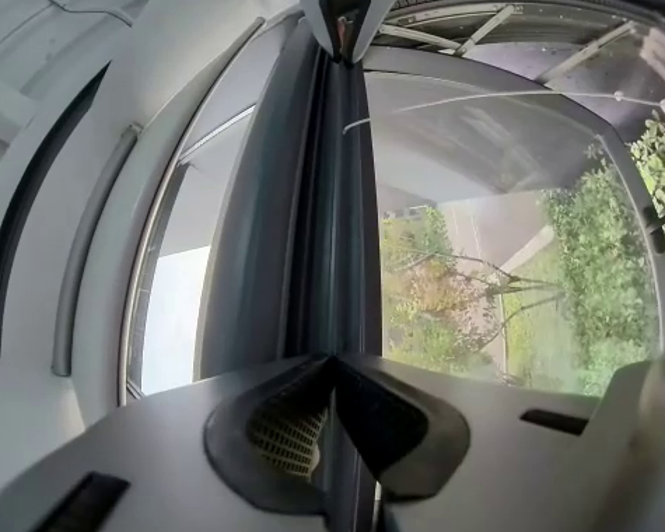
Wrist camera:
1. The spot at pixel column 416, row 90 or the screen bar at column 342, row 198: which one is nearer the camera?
screen bar at column 342, row 198
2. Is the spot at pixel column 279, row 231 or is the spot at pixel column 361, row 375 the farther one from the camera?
spot at pixel column 279, row 231
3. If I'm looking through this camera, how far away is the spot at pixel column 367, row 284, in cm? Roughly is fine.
13
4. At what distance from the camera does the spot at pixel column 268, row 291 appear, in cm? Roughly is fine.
12
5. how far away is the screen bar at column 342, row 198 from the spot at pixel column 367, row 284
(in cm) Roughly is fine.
6
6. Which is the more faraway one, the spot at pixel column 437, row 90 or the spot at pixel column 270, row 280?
spot at pixel column 437, row 90
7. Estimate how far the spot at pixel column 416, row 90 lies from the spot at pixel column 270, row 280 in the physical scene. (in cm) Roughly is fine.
47
